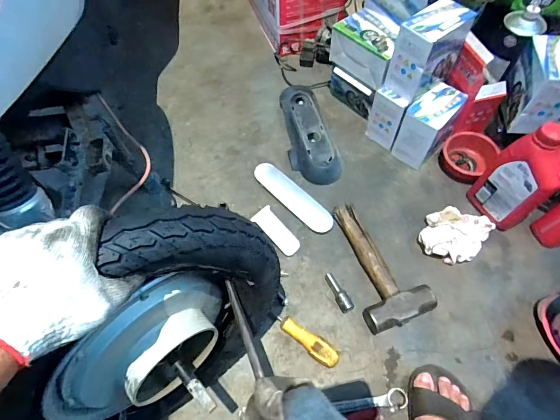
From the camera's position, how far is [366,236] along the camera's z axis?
69.8 centimetres

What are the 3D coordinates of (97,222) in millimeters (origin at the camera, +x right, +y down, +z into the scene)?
(-157, 11, 303)

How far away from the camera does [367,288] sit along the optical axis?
2.203 feet

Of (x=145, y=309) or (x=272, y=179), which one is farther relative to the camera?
(x=272, y=179)

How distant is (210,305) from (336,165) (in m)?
0.441

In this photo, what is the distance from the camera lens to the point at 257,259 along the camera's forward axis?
419mm

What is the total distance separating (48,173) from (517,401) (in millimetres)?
788

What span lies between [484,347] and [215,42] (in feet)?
3.465

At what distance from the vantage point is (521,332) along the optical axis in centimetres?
63.7

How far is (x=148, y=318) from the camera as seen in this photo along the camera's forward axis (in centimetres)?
39.7

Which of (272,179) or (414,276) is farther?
(272,179)

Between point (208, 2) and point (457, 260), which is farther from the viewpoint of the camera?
point (208, 2)

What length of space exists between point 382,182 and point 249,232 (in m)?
0.487

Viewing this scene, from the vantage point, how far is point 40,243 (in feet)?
0.866

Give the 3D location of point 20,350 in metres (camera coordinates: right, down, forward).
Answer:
(-0.174, 0.094, 0.235)

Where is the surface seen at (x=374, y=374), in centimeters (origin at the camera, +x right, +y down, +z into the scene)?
(16.4, 28.5, 60.8)

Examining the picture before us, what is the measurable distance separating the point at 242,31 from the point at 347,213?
74.0 centimetres

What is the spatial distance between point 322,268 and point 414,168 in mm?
332

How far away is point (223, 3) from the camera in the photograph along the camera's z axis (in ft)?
3.998

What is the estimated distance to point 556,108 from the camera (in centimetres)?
67.6

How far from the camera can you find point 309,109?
0.876 metres

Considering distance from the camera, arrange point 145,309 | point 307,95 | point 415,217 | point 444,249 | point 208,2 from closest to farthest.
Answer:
point 145,309 → point 444,249 → point 415,217 → point 307,95 → point 208,2

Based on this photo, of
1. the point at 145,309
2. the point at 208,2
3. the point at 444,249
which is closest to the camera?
the point at 145,309
